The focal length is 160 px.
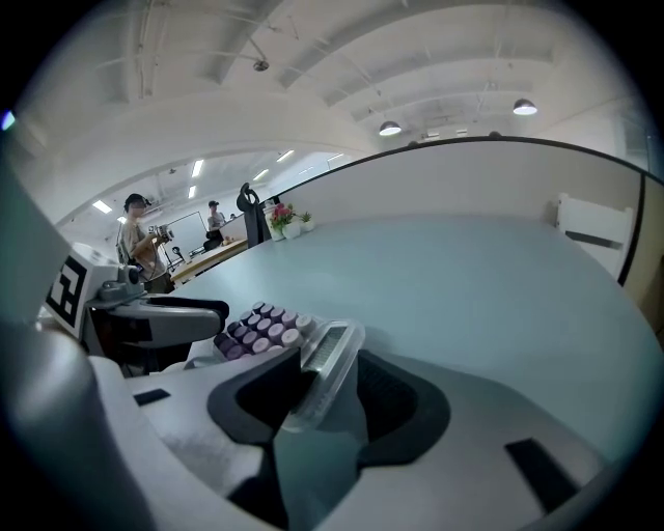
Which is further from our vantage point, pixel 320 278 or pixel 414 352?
pixel 320 278

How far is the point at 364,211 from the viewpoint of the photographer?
25.17 inches

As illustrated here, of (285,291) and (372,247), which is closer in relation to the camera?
(285,291)

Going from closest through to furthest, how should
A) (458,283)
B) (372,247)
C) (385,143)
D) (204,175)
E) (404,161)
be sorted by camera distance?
(458,283)
(372,247)
(404,161)
(204,175)
(385,143)

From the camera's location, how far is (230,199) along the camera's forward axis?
5.196 meters

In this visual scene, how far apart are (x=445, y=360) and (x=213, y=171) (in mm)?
5623

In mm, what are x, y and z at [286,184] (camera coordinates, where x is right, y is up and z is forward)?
(-1808, 3415, 5659)

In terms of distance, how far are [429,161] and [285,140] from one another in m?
3.210

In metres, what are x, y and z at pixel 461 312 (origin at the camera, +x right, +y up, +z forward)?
(0.146, -0.049, 0.144)

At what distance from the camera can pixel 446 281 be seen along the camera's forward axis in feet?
0.643

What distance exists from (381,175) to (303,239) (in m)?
0.391

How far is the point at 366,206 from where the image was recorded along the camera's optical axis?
24.63 inches

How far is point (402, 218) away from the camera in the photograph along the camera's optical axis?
520 mm

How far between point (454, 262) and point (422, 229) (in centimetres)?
19.3

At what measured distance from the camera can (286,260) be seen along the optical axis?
1.456ft

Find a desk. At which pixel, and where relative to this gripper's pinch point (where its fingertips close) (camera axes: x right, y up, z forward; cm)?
(213, 258), offset (-100.3, 14.4, 103.4)

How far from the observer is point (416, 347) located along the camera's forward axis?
0.130 meters

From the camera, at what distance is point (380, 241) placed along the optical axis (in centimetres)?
39.2
